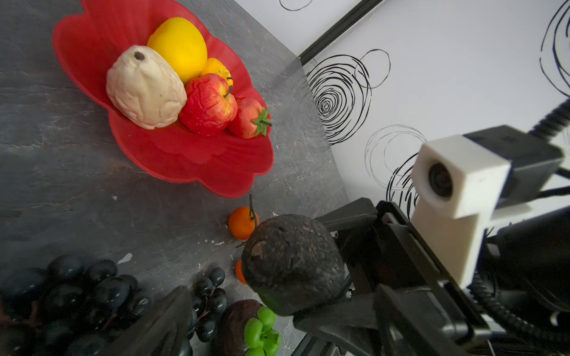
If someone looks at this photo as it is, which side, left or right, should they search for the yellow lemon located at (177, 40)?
Left
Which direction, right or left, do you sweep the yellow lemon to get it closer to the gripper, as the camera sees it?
Right
